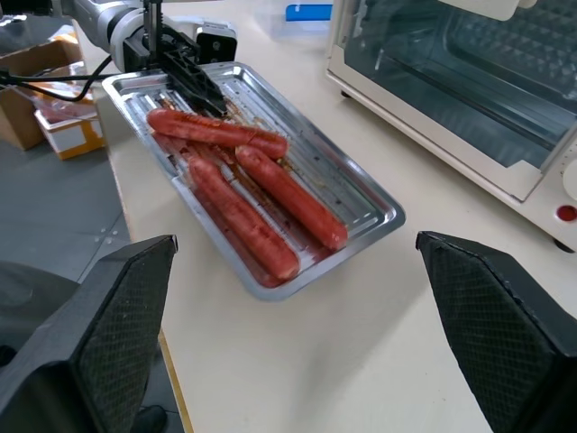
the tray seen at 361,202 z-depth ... 250 mm
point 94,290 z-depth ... 67 mm
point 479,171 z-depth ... 309 mm
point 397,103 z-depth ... 357 mm
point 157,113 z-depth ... 244 mm
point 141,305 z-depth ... 77 mm
